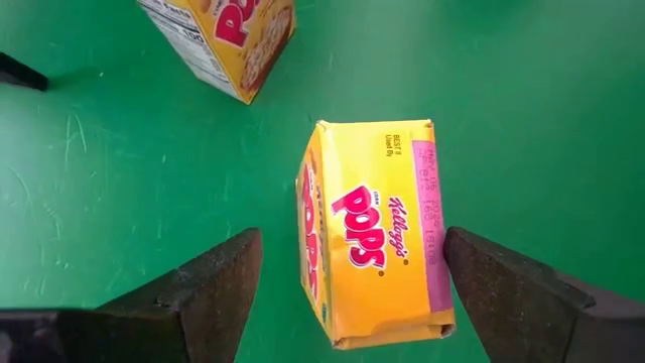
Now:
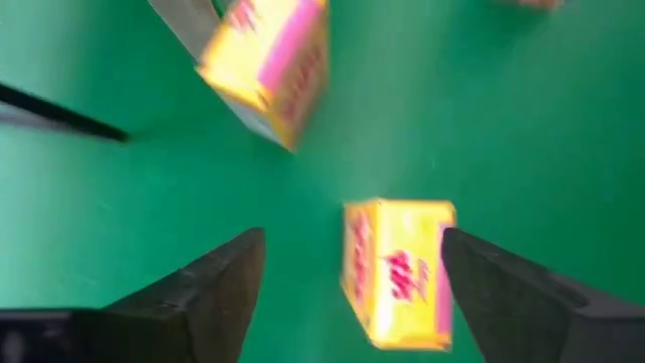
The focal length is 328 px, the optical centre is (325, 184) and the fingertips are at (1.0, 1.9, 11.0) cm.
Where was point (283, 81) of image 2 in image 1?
out of view
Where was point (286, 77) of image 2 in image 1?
out of view
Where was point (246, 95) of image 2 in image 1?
out of view
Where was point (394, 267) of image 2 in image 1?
[352, 215]
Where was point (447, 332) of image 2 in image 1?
[448, 309]
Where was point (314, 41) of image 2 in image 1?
out of view
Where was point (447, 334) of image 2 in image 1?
[448, 312]
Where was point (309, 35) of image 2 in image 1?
out of view
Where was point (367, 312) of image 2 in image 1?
[322, 299]
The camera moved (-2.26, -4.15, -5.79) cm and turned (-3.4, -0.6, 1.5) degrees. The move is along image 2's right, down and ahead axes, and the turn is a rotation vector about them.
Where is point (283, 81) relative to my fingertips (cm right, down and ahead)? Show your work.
Same point in image 1: out of view, so can't triangulate
Depth by eye ~ 17.6 cm
Right of the camera = (x - centre x) * depth / focal length = (283 - 325) * 17.6 / 328 = -2.3 cm
Down from the camera = (y - centre y) * depth / focal length = (81 - 184) * 17.6 / 328 = -5.5 cm
From the fingertips = (right, down, depth) - fingertips = (-2.3, -5.5, 17.6) - (1.0, 1.9, 11.0) = (-3.3, -7.4, 6.6) cm
Is that point where the fingertips would close? no
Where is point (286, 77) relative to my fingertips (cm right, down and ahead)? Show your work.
Same point in image 1: out of view, so can't triangulate
Depth by eye ~ 17.7 cm
Right of the camera = (x - centre x) * depth / focal length = (286 - 325) * 17.7 / 328 = -2.1 cm
Down from the camera = (y - centre y) * depth / focal length = (77 - 184) * 17.7 / 328 = -5.8 cm
From the fingertips = (right, down, depth) - fingertips = (-2.1, -5.8, 17.7) - (1.0, 1.9, 11.0) = (-3.1, -7.7, 6.7) cm
Is that point where the fingertips would close? no
